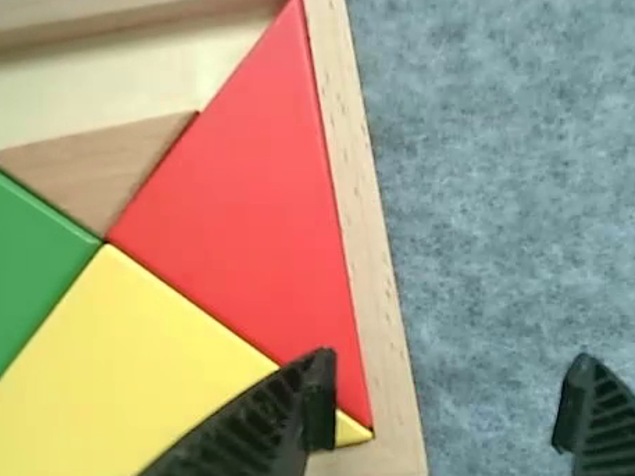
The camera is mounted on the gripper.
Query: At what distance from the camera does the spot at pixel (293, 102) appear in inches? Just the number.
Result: 5.5
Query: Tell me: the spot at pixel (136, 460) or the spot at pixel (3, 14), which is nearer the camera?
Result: spot at pixel (136, 460)
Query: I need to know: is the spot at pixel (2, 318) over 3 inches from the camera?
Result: Yes
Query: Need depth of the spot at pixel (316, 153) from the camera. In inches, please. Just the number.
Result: 5.4
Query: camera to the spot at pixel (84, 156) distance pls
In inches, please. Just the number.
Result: 5.6
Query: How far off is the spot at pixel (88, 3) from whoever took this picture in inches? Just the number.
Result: 5.9
